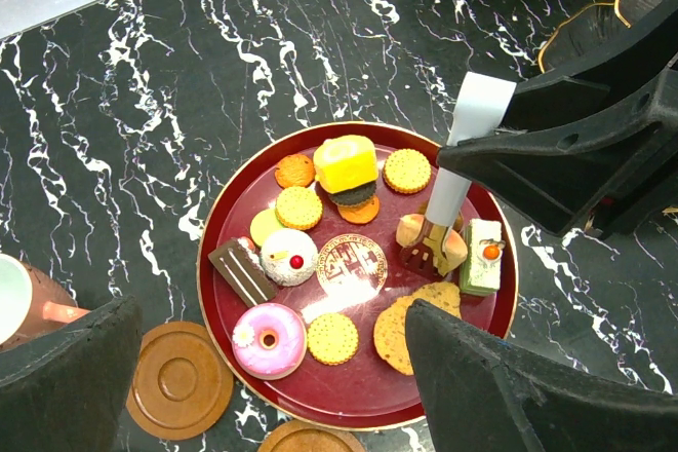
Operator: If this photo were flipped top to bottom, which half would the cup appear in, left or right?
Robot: Left.
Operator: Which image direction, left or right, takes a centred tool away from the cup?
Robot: Right.
